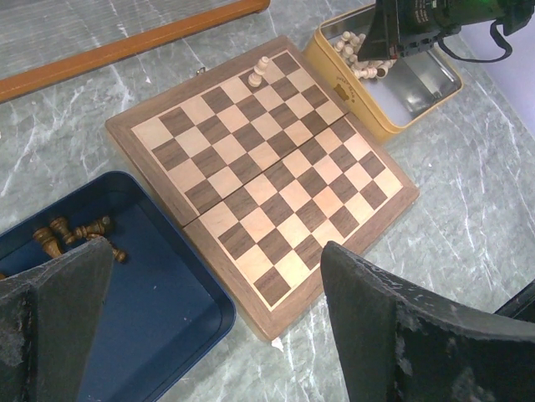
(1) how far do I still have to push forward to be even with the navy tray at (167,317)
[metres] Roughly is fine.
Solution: 0.06 metres
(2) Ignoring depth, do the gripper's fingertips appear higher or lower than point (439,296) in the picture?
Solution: higher
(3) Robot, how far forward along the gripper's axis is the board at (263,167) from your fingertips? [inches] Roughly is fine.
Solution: 9 inches
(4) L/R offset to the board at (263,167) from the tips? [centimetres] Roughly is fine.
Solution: right: 4 centimetres
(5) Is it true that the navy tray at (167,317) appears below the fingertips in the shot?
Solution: yes
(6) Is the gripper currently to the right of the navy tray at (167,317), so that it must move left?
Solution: yes
